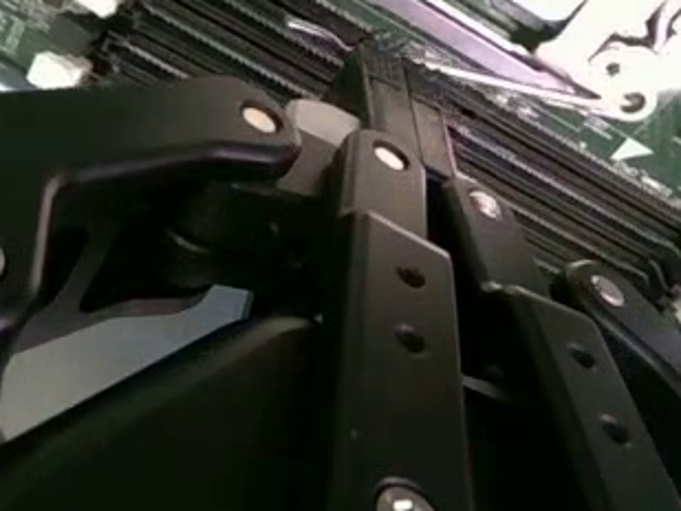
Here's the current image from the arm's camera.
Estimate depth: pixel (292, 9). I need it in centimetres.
16.9 centimetres.

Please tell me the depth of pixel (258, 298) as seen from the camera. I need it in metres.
0.113 metres.

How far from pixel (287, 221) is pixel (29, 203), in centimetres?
3.7 centimetres.

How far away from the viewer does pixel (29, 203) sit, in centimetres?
8.0 centimetres.

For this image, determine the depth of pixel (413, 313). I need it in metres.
0.088 metres.

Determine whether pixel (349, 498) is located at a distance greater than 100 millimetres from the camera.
No.

